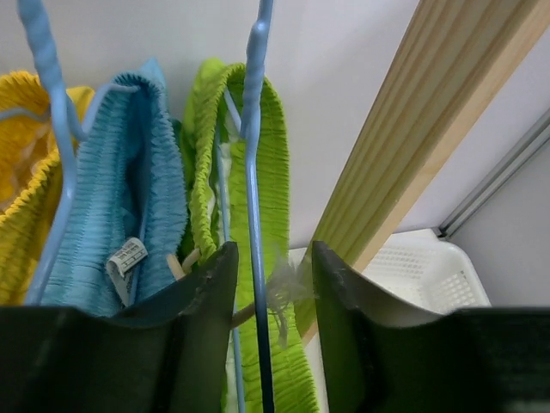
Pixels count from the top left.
Q1. the depth at the small white label at (126, 259)?
A) 18 centimeters
B) 8 centimeters
A1. A

Q2. what is distance of the yellow shorts at (26, 172) to the camera
A) 32 centimeters
B) 20 centimeters
A2. B

Q3. How far off is the light blue shorts at (142, 172) from whoever took this picture?
A) 11 centimeters
B) 20 centimeters
C) 36 centimeters
D) 6 centimeters
A3. B

Q4. If I'm looking through this camera, how far away is pixel (175, 238)?
A) 19 centimeters
B) 9 centimeters
A4. A

Q5. Pixel (491, 92) is how far from the camera?
A) 23 centimeters
B) 41 centimeters
C) 12 centimeters
A5. C

